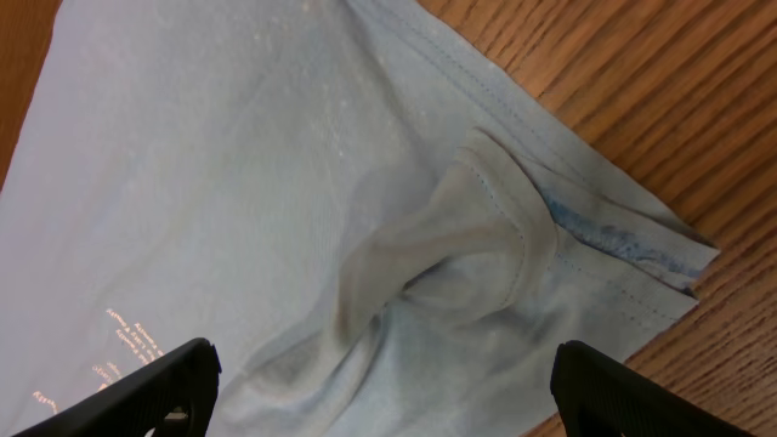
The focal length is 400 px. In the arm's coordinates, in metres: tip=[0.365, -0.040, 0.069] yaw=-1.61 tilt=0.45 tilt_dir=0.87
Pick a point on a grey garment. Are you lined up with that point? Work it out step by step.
Grey garment: at (249, 126)
Spot straight below the gripper: (451, 273)
Gap right in the image ≈ -0.104 m
Gap up in the image ≈ 0.063 m
Image right, in the arm's axes = (cos(yaw), sin(yaw)) = (cos(-1.61), sin(-1.61)) = (-0.039, -0.999)
Image up, in the arm's axes = (-sin(yaw), cos(yaw)) = (0.999, -0.039)
Move = gap right × image right + gap up × image up = -0.104 × (-0.039, -0.999) + 0.063 × (0.999, -0.039) = (0.067, 0.101) m
Target = tip + move = (0.365, -0.040) + (0.067, 0.101) = (0.432, 0.061) m
Length of the move = √(0.067² + 0.101²) = 0.121 m
Lined up (within 0.02 m)? 0.121 ≥ 0.02, so no
